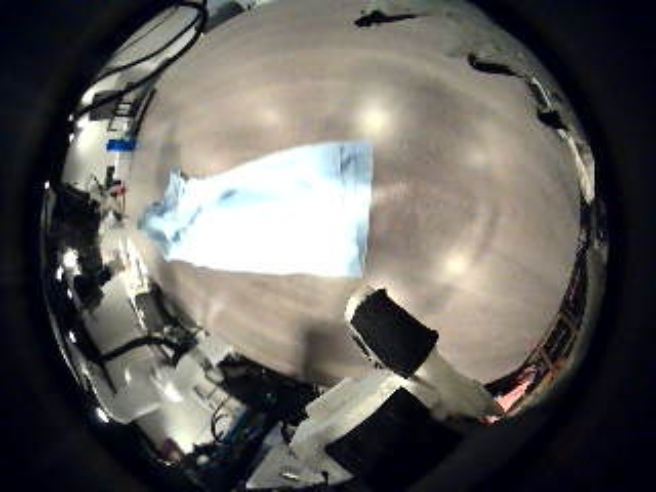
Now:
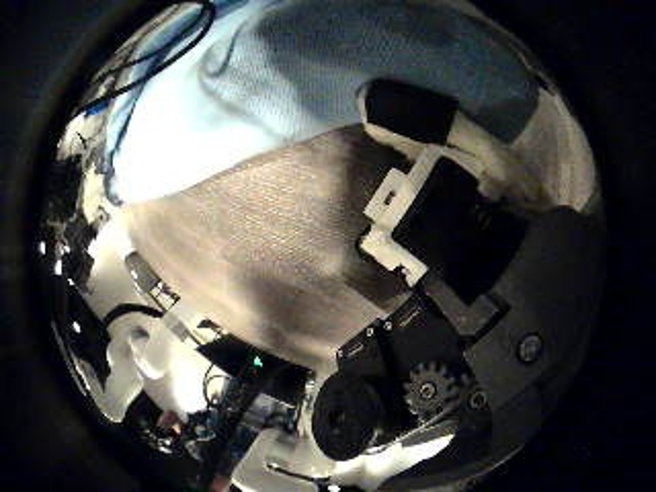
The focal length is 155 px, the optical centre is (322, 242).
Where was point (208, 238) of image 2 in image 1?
[270, 296]
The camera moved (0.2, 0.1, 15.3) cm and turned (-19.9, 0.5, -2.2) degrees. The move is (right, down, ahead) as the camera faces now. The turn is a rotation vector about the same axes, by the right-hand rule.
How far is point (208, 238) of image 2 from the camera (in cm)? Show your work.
In image 1: (270, 296)
Lens distortion: too large to triangulate
Estimated depth ~ 11.1 cm
